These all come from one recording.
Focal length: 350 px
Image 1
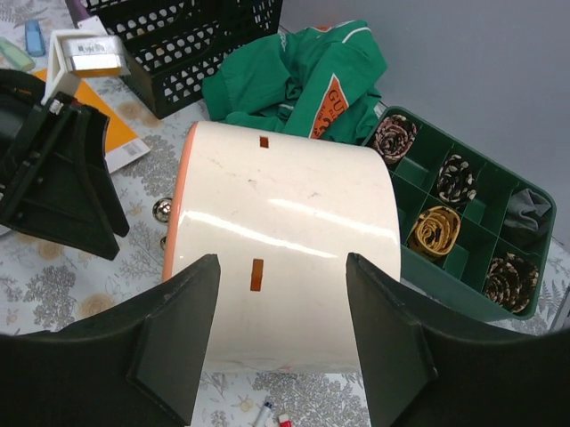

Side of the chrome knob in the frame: left.
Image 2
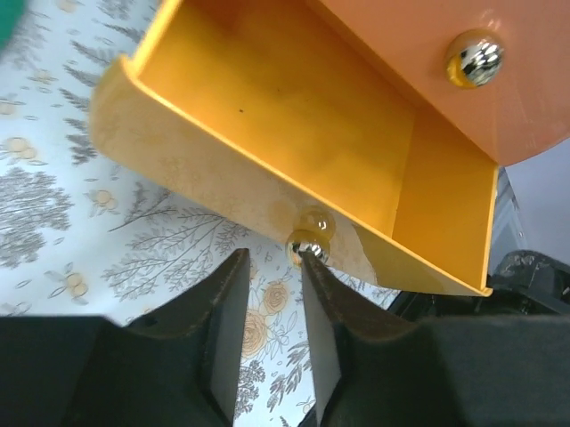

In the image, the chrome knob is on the right.
